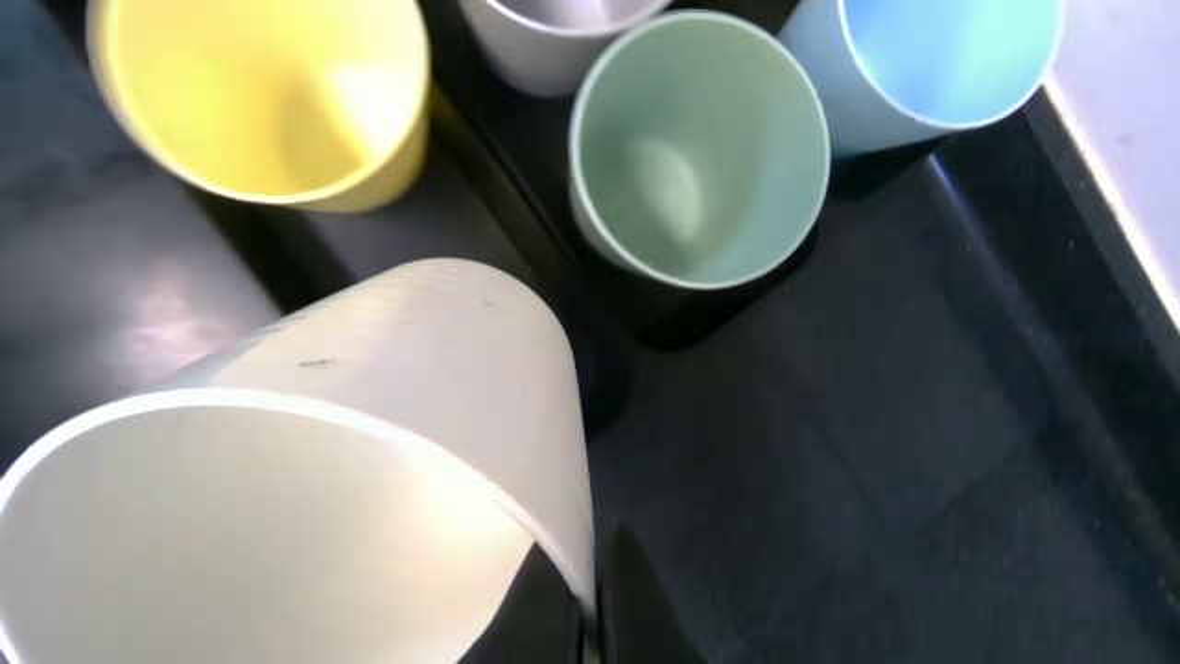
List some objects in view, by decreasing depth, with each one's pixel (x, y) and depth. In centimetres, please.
1. green cup: [699, 146], 23.1 cm
2. yellow cup: [303, 104], 22.5 cm

